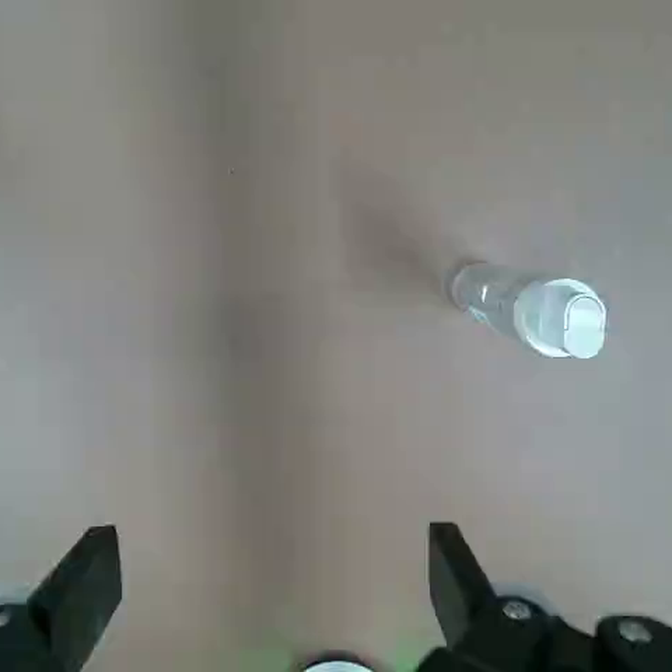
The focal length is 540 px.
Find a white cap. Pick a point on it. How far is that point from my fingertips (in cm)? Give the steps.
Where the fingertips would meet: at (278, 528), depth ≈ 15.6 cm
White cap: at (573, 315), depth ≈ 37.5 cm
Ahead = object depth - fingertip depth = 37.5 - 15.6 = 21.9 cm
Right of the fingertips ≈ 19.3 cm
Down from the fingertips ≈ -7.0 cm
Total distance = √(ahead² + right² + down²) = √(21.9² + 19.3² + (-7.0)²) = 30.0 cm
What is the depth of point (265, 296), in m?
0.631
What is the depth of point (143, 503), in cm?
68.4
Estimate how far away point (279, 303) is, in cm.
63.3
